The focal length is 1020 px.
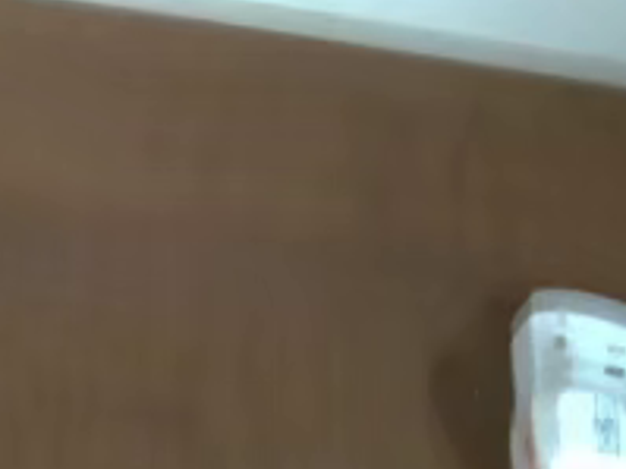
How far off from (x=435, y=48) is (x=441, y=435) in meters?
0.25

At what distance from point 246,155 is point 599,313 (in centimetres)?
18.7

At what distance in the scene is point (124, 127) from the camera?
20.81 inches

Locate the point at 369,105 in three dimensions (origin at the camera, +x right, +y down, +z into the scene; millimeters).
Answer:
(29, -72, 583)

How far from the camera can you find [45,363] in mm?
432

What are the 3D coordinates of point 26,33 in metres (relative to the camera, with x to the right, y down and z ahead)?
(-0.160, -0.113, 0.553)

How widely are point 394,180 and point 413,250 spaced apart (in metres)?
0.04

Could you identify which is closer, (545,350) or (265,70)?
(545,350)

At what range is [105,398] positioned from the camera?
1.412 ft

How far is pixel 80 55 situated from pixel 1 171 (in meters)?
0.10

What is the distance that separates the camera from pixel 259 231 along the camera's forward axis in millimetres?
507

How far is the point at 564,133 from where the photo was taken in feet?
1.98

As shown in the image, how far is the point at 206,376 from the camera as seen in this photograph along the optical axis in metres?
0.45

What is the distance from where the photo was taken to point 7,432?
40.8cm

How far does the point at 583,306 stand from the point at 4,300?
0.28m

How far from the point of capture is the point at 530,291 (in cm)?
52.7

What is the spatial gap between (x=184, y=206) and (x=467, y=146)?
0.550 ft

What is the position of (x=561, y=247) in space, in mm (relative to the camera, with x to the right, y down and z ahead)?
(122, 6, 550)

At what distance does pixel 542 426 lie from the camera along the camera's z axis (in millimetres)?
416
